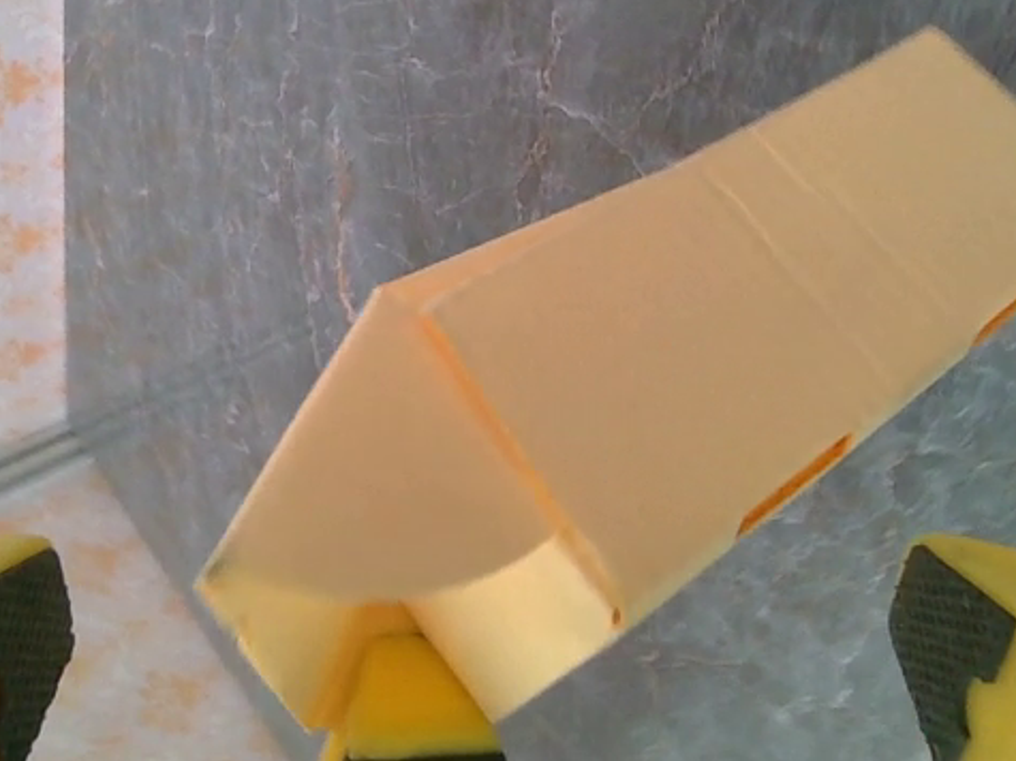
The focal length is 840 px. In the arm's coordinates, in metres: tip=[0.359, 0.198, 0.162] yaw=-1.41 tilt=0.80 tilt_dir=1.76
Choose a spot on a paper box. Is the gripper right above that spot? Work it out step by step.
Paper box: pixel (555, 420)
Going straight down, the gripper lands at: (951, 205)
Offset right in the picture ≈ 0.003 m
Offset up in the picture ≈ 0.019 m (measured in the arm's xy plane; from this camera angle, the point appears below the landing spot)
Picture right, in the arm's axes = (cos(yaw), sin(yaw)) = (cos(-1.41), sin(-1.41)) = (0.160, -0.987)
Picture up, in the arm's axes = (-sin(yaw), cos(yaw)) = (0.987, 0.160)
Move = offset right × picture right + offset up × picture up = 0.003 × (0.160, -0.987) + 0.019 × (0.987, 0.160) = (0.019, 0.000) m
Goal = tip + move = (0.359, 0.198) + (0.019, 0.000) = (0.378, 0.198) m
Length of the move = √(0.019² + 0.000²) = 0.019 m
Lined up (within 0.02 m)? 0.019 < 0.02, so yes
